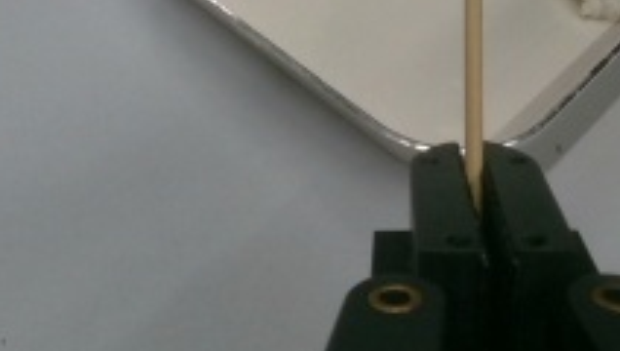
Identify the one closer to the camera: the spot at (200, 54) or the spot at (241, 214). Answer in a sentence. From the camera's viewpoint, the closer of the spot at (200, 54) and the spot at (241, 214) is the spot at (241, 214).
Identify the one closer to the camera: the spot at (288, 346) or the spot at (74, 68). Answer in a sentence. From the camera's viewpoint, the closer of the spot at (288, 346) and the spot at (74, 68) is the spot at (288, 346).
What is the distance between the camera and the spot at (293, 285)? Answer in a sentence. The camera is separated from the spot at (293, 285) by 15.2 cm.
Find the distance between the spot at (109, 188) and the camera. Answer in a sentence. The camera sees the spot at (109, 188) at a depth of 17.1 cm.
From this vantage point, how far off is the spot at (223, 223)? Answer in a sentence. In this image, the depth of the spot at (223, 223) is roughly 16.3 cm.
Taking depth into account, what's the distance between the spot at (293, 285) and the spot at (241, 214)? Answer in a sentence. The actual distance between the spot at (293, 285) and the spot at (241, 214) is close to 2.4 cm.
